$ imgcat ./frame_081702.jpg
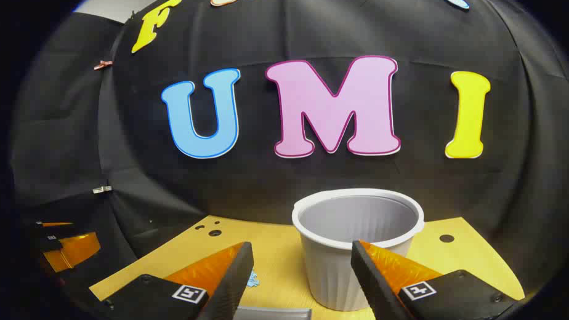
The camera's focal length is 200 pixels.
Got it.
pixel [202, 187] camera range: 70 cm
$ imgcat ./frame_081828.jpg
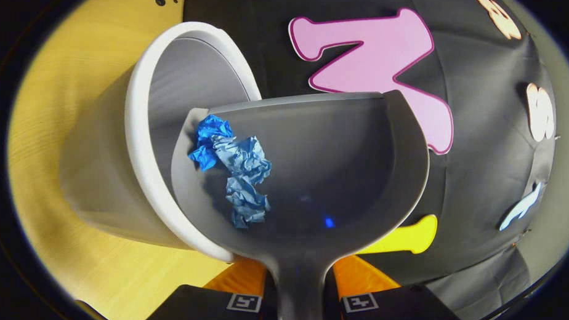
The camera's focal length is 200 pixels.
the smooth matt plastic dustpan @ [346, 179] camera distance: 15 cm
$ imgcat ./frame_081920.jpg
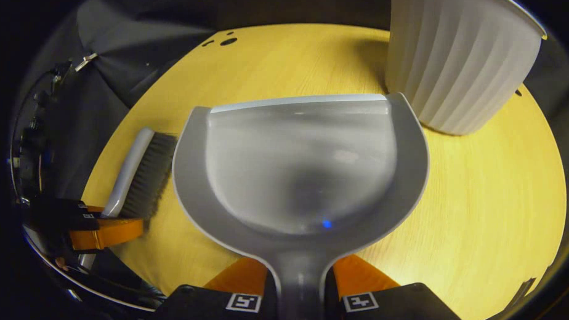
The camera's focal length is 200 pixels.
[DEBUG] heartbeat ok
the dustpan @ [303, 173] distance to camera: 15 cm
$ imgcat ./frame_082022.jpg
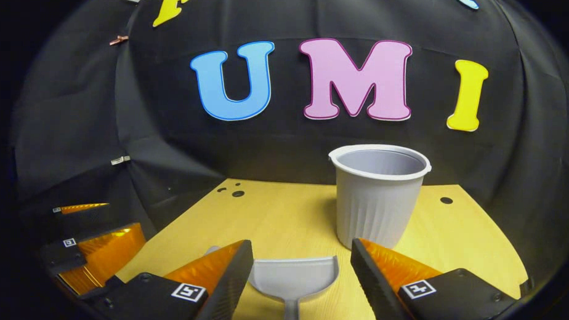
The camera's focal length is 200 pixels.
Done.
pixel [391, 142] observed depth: 62 cm
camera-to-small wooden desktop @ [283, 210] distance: 68 cm
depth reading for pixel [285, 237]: 52 cm
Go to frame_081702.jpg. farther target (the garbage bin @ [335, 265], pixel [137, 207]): pixel [137, 207]
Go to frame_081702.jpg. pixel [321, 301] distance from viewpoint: 29 cm
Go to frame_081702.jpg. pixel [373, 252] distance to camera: 11 cm
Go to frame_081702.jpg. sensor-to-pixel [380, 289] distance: 7 cm
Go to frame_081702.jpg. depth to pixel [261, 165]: 61 cm
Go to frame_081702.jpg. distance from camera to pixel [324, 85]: 48 cm
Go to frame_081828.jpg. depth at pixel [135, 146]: 7 cm
